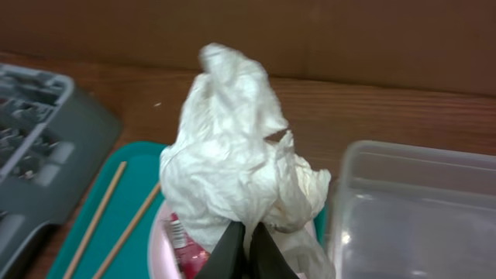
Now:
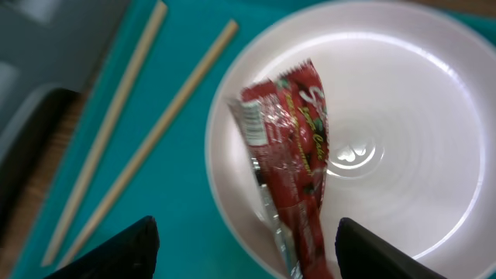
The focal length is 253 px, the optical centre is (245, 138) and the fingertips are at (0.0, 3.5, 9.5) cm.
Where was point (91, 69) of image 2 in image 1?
[72, 207]
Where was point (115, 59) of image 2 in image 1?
[90, 198]
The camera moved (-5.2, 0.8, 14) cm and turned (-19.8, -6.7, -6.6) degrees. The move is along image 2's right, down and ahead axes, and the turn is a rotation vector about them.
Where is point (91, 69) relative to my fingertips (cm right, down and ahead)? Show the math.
Match in image 1: (72, 207)
Lens distortion: small, but there's too little parallax to triangulate reliably
Estimated depth ~ 22.9 cm
Right of the camera ~ -14.2 cm
Down from the camera ~ -6.3 cm
From the fingertips = (right, down, depth) - fingertips = (-14.2, -6.3, 22.9) - (0.0, 3.5, 9.5) = (-14.2, -9.8, 13.4) cm
Would the fingertips close on that exact spot? no
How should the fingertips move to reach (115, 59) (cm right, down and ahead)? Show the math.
Match in image 1: (90, 198)
Lens distortion: small, but there's too little parallax to triangulate reliably
Estimated depth ~ 23.3 cm
Right of the camera ~ -12.2 cm
Down from the camera ~ -7.4 cm
From the fingertips = (right, down, depth) - fingertips = (-12.2, -7.4, 23.3) - (0.0, 3.5, 9.5) = (-12.2, -10.9, 13.8) cm
Would the fingertips close on that exact spot? no
